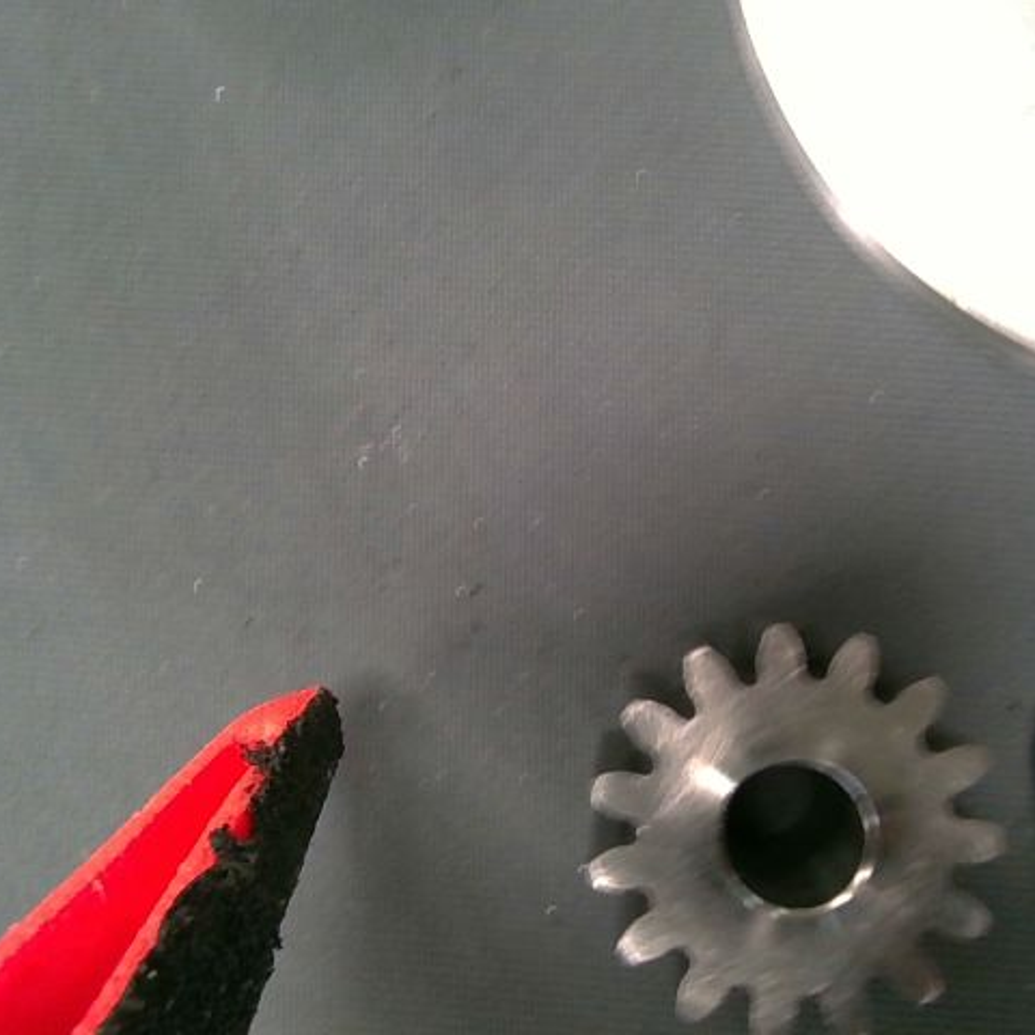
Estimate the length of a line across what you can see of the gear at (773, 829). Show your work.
Actual size ~ 3.6 cm
Edge pixels: (631, 825), (1000, 837)
Size in pixels = sqrt((1000 - 631)**2 + (837 - 825)**2) = 369 px
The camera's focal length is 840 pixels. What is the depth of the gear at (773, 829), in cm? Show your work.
Distance from the camera = focal length * actual size / size in pixels = 840 * 3.6 / 369 = 8.2 cm
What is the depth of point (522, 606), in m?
0.109
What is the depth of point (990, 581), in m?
0.108
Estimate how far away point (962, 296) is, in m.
0.107
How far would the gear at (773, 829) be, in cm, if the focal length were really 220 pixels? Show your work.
Distance from the camera = focal length * actual size / size in pixels = 220 * 3.6 / 369 = 2.1 cm
